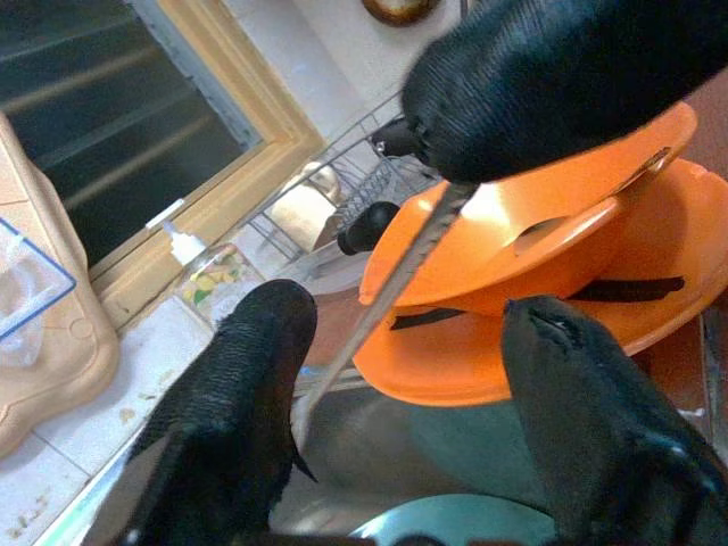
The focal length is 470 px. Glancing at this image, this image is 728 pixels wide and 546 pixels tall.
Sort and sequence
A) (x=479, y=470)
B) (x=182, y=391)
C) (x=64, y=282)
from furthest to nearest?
(x=64, y=282), (x=479, y=470), (x=182, y=391)

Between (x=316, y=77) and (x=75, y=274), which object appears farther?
(x=316, y=77)

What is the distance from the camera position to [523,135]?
0.240ft

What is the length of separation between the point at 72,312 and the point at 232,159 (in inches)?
14.64

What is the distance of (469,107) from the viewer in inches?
2.88

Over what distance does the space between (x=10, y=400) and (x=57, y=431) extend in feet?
0.17

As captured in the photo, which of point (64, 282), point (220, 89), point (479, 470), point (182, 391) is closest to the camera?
point (182, 391)

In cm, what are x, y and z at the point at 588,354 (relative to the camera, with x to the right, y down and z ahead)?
(3.5, 1.3, 7.2)

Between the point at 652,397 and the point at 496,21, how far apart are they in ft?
0.20

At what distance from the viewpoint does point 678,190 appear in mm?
244

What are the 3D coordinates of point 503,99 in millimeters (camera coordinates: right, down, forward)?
(21, -27, 71)

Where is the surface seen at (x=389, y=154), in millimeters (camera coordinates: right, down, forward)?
(32, -175, 671)

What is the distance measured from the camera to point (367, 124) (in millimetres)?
875

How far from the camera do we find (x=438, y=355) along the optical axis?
269 mm

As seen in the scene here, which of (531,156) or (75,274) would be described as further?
(75,274)

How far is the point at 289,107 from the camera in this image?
75.3cm

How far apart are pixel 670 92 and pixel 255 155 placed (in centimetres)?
72.7

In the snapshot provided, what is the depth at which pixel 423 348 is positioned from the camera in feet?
0.94

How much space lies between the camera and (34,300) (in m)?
0.41

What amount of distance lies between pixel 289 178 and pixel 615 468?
70.0 centimetres

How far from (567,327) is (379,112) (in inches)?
34.22

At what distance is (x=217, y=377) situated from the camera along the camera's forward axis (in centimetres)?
6.4

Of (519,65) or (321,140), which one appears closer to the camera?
(519,65)
